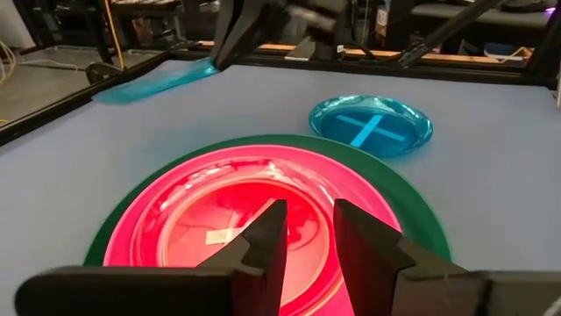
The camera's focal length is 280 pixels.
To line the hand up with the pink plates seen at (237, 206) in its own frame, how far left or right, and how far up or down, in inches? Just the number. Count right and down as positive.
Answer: [-1.9, 2.4]
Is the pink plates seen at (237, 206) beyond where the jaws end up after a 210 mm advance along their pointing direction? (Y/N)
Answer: N
